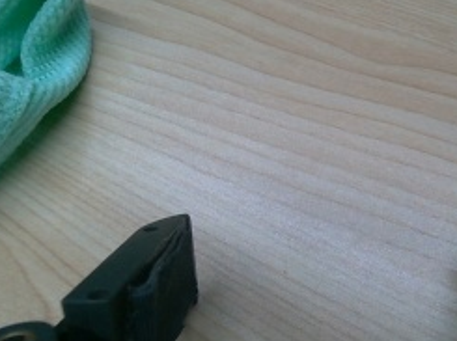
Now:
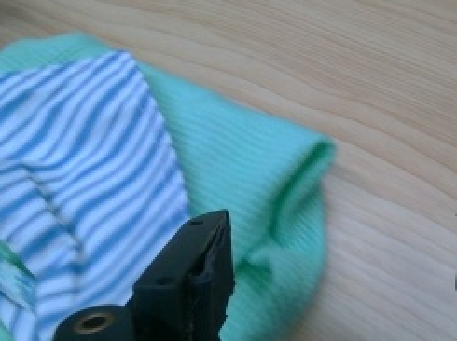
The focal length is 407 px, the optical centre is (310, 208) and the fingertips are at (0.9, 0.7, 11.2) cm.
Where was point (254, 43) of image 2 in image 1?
out of view
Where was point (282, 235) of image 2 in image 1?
[26, 70]
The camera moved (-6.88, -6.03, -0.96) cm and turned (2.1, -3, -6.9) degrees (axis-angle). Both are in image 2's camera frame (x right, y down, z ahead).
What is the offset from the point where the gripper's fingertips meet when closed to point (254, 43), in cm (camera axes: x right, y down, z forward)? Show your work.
Same point in image 1: out of view, so can't triangulate
Depth: about 22.0 cm
Right of the camera = (x - centre x) * depth / focal length = (254 - 310) * 22.0 / 407 = -3.0 cm
Down from the camera = (y - centre y) * depth / focal length = (43 - 208) * 22.0 / 407 = -8.9 cm
From the fingertips = (right, down, depth) - fingertips = (-3.0, -8.9, 22.0) - (0.9, 0.7, 11.2) = (-3.9, -9.6, 10.8) cm
Would closing now pinch that exact spot? no
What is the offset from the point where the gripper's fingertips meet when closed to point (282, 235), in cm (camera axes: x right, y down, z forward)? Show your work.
Same point in image 1: (26, 70)
Lens distortion: small
Corrected for the turn = (26, 70) rotated by (-2.1, 3, 6.9) degrees = (77, 60)
Disparity in x = 77 - 282 = -205 px
Pixels from centre = 77 - 310 = -233 px
Depth = (focal length * move right - pixels from centre * move ahead) / disparity = (407 * (-6.88) - (-233) * (-0.96)) / (-205) = (-2800.16 - 223.68) / (-205) = -3023.84 / (-205) = 14.8 cm
Right of the camera = (x - centre x) * depth / focal length = (282 - 310) * 14.8 / 407 = -1.0 cm
Down from the camera = (y - centre y) * depth / focal length = (235 - 208) * 14.8 / 407 = 1.0 cm
From the fingertips = (right, down, depth) - fingertips = (-1.0, 1.0, 14.8) - (0.9, 0.7, 11.2) = (-1.9, 0.3, 3.6) cm
Would closing now pinch that exact spot? no
